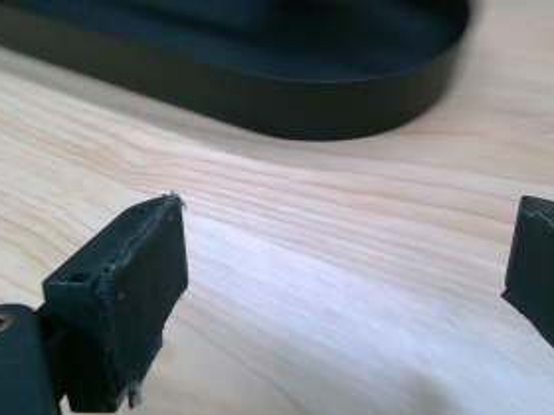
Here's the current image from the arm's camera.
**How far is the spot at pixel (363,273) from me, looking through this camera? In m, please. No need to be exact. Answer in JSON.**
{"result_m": 0.14}

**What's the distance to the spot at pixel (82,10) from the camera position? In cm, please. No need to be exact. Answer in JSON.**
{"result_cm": 25}

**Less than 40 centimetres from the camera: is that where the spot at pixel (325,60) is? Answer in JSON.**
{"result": true}

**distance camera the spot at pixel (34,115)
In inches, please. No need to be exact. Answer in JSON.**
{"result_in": 8}

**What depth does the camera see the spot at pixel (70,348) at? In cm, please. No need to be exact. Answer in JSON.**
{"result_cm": 7}

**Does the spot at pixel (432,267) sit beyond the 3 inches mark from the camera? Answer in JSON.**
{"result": true}

